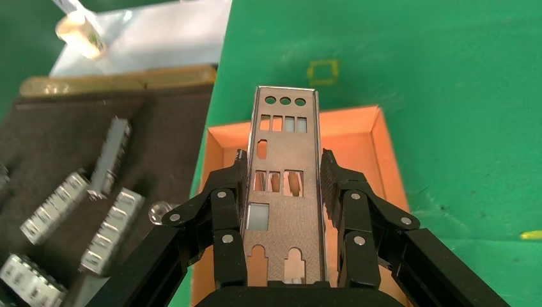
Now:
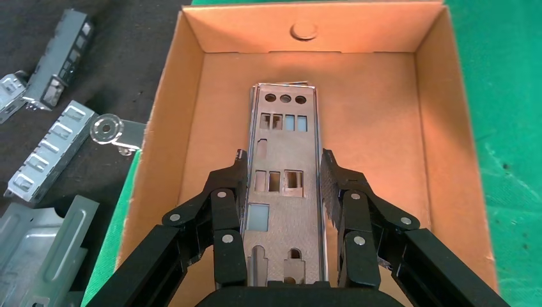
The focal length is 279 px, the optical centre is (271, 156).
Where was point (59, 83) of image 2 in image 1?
[111, 175]
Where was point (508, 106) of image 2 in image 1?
[439, 164]
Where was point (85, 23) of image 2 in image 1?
[127, 126]
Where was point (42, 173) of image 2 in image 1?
[106, 249]
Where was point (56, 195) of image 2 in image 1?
[117, 265]
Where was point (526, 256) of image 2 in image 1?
hidden
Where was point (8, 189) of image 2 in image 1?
[82, 265]
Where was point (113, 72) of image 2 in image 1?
[150, 161]
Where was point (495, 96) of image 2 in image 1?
[430, 158]
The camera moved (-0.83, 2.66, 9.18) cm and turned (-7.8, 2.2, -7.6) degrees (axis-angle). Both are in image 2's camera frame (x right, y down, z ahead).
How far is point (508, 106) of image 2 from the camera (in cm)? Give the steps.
Same point in image 1: (439, 164)
Lens distortion: small
Corrected for the turn = (439, 164) rotated by (7.8, -2.2, 7.6) degrees = (425, 147)
Parallax in x = 425 − 508 = -83 px
Pixels from centre = 425 − 271 = 154 px
Depth = (focal length × move right − pixels from centre × move ahead) ÷ parallax = (279 × (-0.83) − 154 × 9.18) ÷ (-83) = (-231.57 − 1413.72) ÷ (-83) = -1645.29 ÷ (-83) = 19.8 cm
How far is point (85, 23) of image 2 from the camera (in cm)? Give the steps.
Same point in image 1: (127, 126)
Lens distortion: small
Corrected for the turn = (127, 126) rotated by (7.8, -2.2, 7.6) degrees = (117, 65)
Parallax in y = 65 − 23 = 42 px
Pixels from centre = 65 − 156 = -91 px
Depth = (focal length × move down − pixels from centre × move ahead) ÷ parallax = (279 × 2.66 − (-91) × 9.18) ÷ 42 = (742.14 − (-835.38)) ÷ 42 = 1577.52 ÷ 42 = 37.6 cm
